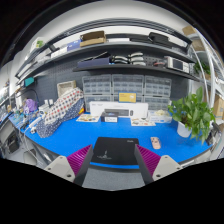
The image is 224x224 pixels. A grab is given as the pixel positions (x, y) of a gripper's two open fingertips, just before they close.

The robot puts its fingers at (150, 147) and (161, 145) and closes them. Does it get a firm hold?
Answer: Yes

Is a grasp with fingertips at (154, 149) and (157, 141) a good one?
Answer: No

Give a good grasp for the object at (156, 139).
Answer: [[149, 143], [160, 143]]

